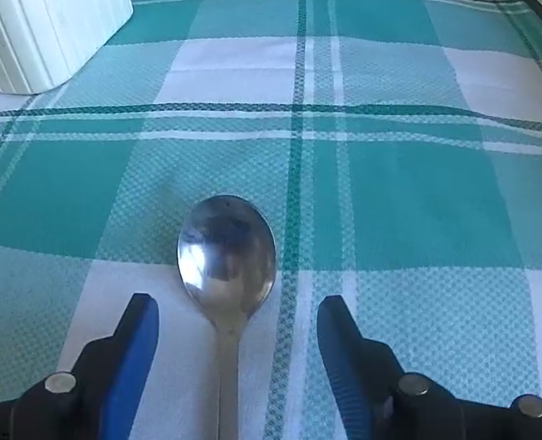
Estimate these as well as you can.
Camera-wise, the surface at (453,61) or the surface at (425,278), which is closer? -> the surface at (425,278)
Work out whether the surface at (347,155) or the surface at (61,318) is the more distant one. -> the surface at (347,155)
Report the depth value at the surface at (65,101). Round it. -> 22 cm
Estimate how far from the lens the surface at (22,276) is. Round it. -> 15 cm
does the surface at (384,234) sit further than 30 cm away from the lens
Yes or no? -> no
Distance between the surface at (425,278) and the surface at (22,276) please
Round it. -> 16 cm
